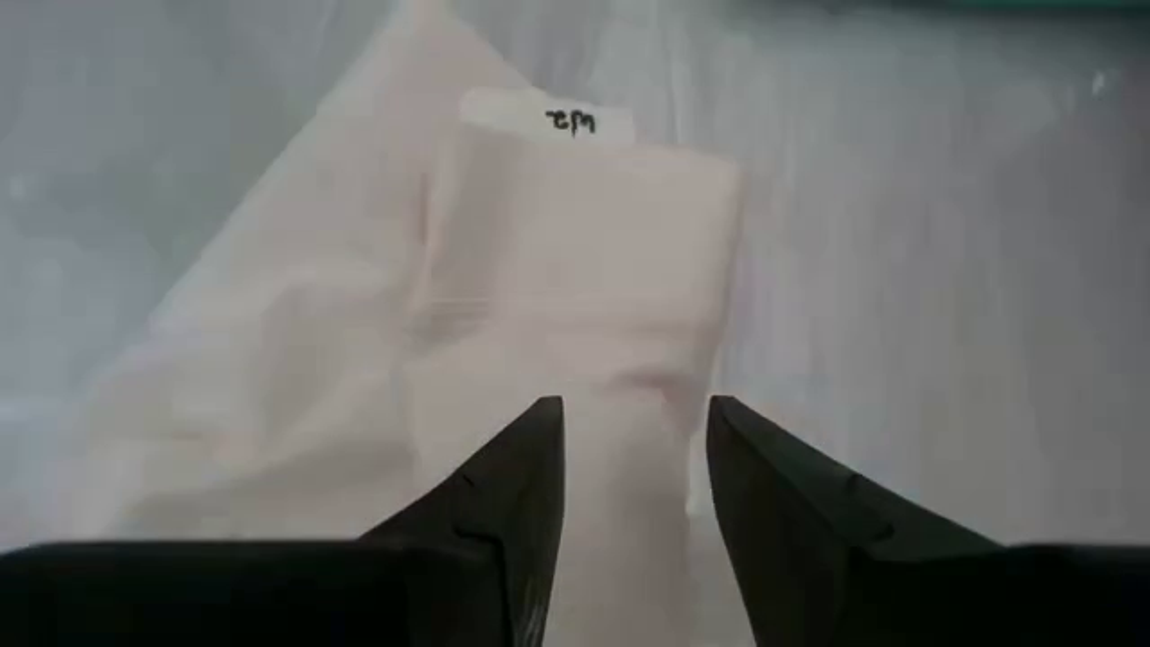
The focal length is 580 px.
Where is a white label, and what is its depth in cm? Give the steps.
Pixel: (536, 115)
Endpoints: (463, 98), (634, 136)
Size in the image = sqrt((634 - 463)**2 + (136 - 98)**2) = 175 px
Real size ~ 5.3 cm
Distance from the camera = focal length * real size / size in the image = 580 * 5.3 / 175 = 17.6 cm
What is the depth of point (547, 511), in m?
0.08
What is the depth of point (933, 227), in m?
0.19
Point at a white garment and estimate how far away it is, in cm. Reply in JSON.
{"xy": [457, 268], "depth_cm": 16.1}
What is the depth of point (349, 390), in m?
0.15
